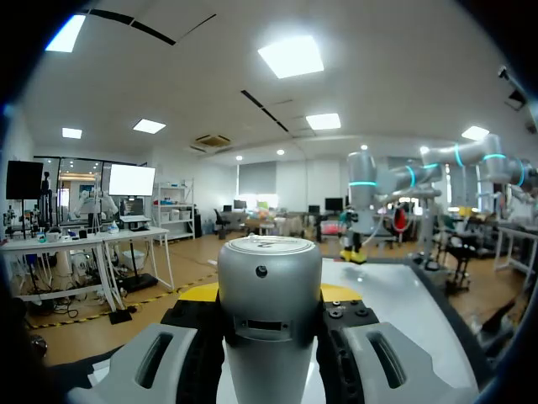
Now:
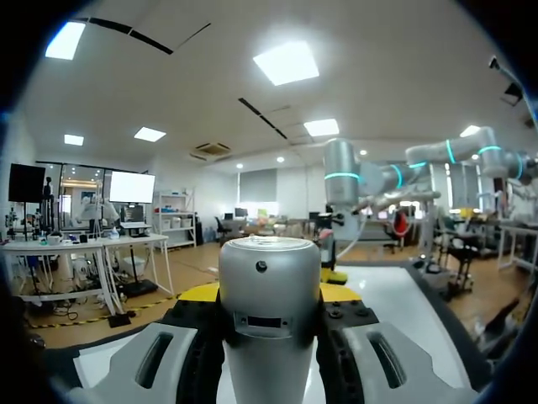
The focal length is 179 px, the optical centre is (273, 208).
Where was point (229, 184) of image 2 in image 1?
[228, 176]
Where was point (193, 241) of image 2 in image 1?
[192, 234]
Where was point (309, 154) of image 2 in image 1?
[311, 147]
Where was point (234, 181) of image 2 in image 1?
[233, 173]
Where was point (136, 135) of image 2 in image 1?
[135, 128]
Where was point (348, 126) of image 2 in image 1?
[350, 121]
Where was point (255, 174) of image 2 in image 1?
[255, 166]
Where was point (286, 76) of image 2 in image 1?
[290, 69]
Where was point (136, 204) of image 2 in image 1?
[136, 197]
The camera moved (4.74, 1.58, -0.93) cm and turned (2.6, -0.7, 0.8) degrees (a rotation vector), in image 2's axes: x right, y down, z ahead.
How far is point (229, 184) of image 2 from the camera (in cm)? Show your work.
Same point in image 1: (228, 176)
Lens distortion: small
Without the rotation = (228, 176) rotated by (-2.6, 0.7, -0.8) degrees = (230, 185)
Shift in x = 230 - 229 = 1 px, too small to triangulate
Estimated depth: about 592.4 cm
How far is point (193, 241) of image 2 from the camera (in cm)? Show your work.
Same point in image 1: (192, 234)
Lens distortion: too large to triangulate
Estimated depth: about 460.0 cm
